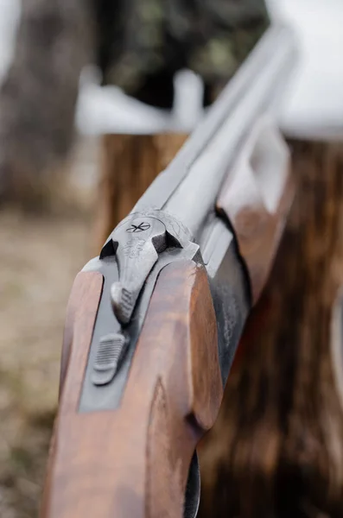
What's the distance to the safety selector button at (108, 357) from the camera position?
Approximately 30.6 centimeters.
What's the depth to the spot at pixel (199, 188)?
Approximately 41.7 centimeters.
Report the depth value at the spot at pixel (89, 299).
Approximately 33.1 centimeters.
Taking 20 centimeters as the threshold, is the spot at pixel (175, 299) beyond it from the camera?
Yes.
